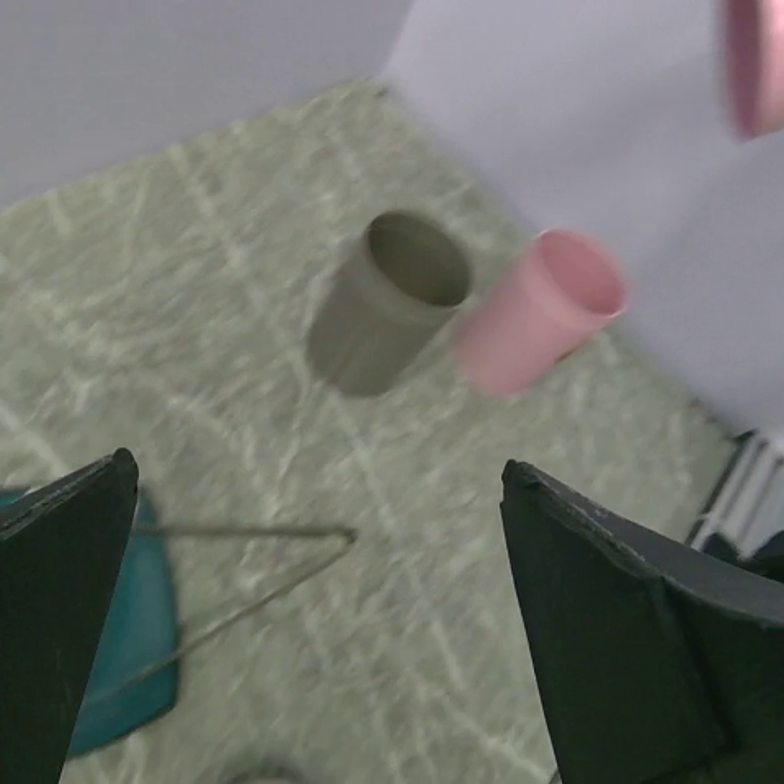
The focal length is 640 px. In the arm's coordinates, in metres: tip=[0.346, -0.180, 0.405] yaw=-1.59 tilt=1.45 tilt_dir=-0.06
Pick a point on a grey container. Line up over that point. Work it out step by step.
Grey container: at (394, 314)
Spot straight below the gripper: (156, 682)
Offset right in the picture ≈ 0.131 m
Offset up in the picture ≈ 0.266 m
Picture right, in the arm's axes = (cos(yaw), sin(yaw)) = (cos(-1.59), sin(-1.59)) = (-0.019, -1.000)
Picture up, in the arm's axes = (-sin(yaw), cos(yaw)) = (1.000, -0.019)
Move = offset right × picture right + offset up × picture up = 0.131 × (-0.019, -1.000) + 0.266 × (1.000, -0.019) = (0.264, -0.136) m
Goal = tip + move = (0.346, -0.180) + (0.264, -0.136) = (0.610, -0.316) m
Distance to move = √(0.264² + (-0.136)²) = 0.297 m
Lined up to begin with (within 0.02 m)? 0.297 ≥ 0.02, so no
